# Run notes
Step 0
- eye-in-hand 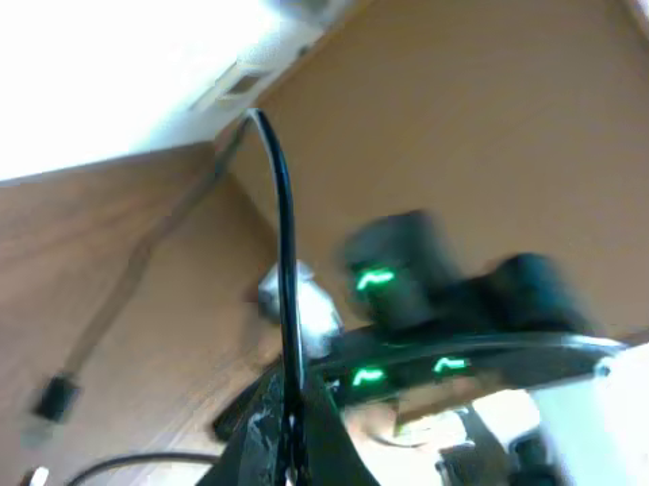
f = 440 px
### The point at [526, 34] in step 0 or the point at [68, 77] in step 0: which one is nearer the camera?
point at [68, 77] in step 0

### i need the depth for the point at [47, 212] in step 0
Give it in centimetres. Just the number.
59.0

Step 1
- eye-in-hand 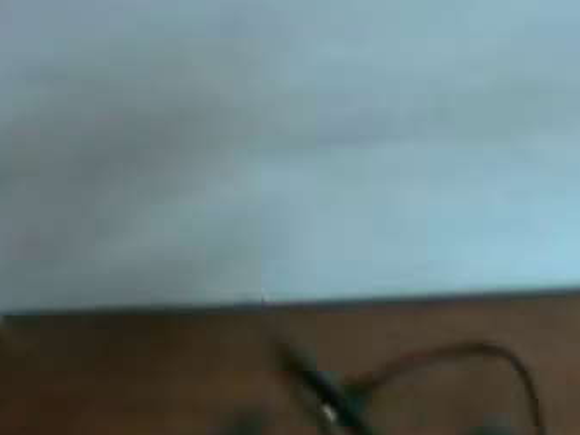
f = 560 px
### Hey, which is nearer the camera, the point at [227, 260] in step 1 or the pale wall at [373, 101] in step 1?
pale wall at [373, 101] in step 1

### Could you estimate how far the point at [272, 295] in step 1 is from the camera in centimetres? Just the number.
33.4

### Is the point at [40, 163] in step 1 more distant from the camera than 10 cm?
Yes

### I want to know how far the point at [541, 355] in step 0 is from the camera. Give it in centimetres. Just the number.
27.8

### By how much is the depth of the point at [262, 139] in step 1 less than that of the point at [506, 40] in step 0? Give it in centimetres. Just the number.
58.6

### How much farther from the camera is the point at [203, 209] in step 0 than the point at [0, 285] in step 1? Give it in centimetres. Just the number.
50.3

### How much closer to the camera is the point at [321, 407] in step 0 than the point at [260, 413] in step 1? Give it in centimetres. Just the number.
22.4

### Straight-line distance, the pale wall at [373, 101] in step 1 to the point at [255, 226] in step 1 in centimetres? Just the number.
10.1

